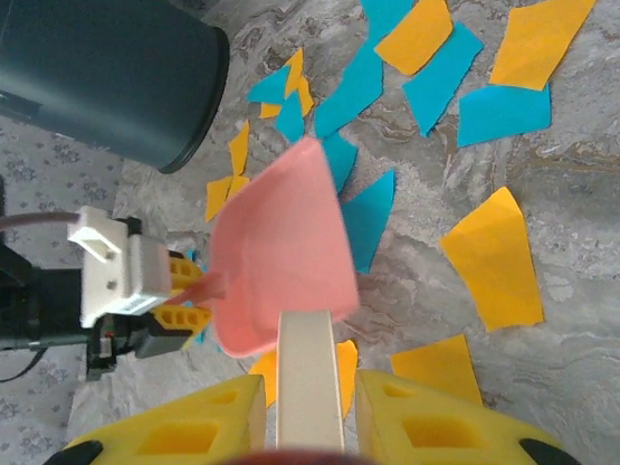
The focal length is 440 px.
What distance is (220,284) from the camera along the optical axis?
1.147ft

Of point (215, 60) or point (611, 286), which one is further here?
point (215, 60)

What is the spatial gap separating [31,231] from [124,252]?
0.623m

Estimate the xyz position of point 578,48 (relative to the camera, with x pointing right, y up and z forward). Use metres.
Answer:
(0.149, 0.102, 0.241)

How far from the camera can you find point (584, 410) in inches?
7.94

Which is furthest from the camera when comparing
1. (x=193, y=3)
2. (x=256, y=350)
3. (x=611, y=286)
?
(x=193, y=3)

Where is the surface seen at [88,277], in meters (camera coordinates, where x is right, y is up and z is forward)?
(-0.149, -0.030, 0.290)

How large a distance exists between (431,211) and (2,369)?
770 millimetres

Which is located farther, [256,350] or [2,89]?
[2,89]

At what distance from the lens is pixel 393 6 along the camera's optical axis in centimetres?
36.3

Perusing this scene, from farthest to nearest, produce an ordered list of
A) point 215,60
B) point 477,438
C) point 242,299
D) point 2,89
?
1. point 215,60
2. point 2,89
3. point 242,299
4. point 477,438

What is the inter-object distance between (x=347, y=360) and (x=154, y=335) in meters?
0.143

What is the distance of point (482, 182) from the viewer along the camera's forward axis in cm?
26.7

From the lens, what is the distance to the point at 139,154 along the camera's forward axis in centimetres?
60.3

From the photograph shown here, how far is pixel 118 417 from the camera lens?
59.3 centimetres

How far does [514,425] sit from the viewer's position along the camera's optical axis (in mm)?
65

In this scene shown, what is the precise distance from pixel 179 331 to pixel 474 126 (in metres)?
0.258

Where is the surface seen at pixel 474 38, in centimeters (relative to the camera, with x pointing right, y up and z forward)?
(11.2, 13.2, 29.4)

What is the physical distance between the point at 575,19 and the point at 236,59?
424 millimetres

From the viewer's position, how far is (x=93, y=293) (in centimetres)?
28.1

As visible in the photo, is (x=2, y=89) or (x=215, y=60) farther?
(x=215, y=60)

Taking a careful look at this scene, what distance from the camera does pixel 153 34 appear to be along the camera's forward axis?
1.721ft

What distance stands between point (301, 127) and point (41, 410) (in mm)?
698
